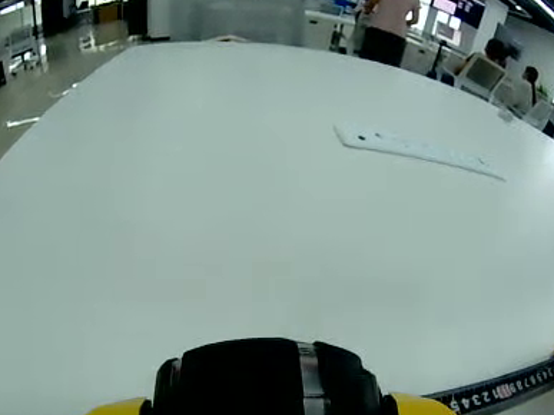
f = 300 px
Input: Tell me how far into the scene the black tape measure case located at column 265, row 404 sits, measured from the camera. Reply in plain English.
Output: The depth is 0.067m.
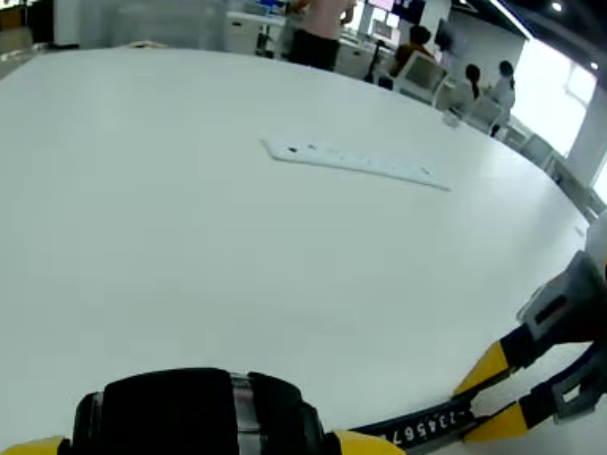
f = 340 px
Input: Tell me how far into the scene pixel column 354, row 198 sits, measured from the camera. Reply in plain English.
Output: The depth is 0.348m.
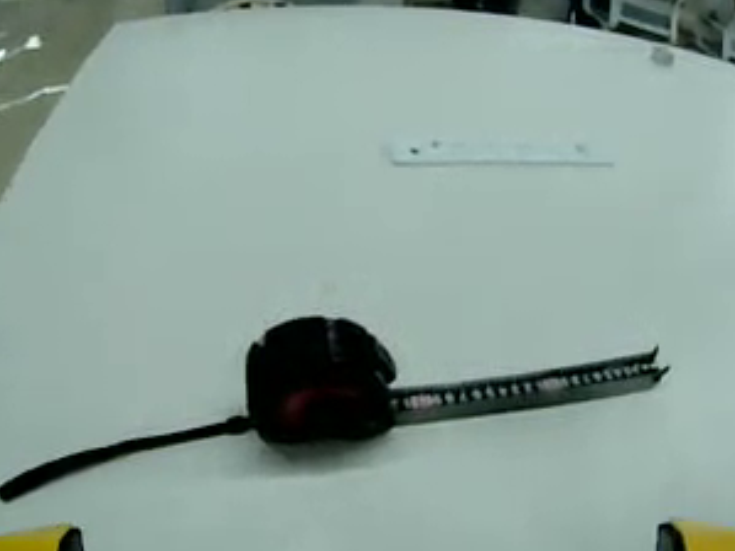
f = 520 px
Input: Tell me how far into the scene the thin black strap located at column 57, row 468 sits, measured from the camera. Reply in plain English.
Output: The depth is 0.283m.
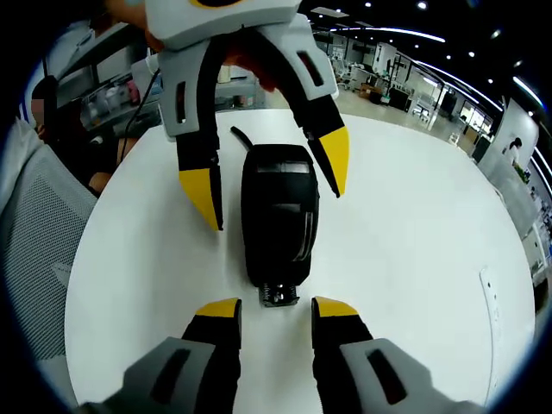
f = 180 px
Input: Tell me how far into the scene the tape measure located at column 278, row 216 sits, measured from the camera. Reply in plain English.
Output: The depth is 0.095m.
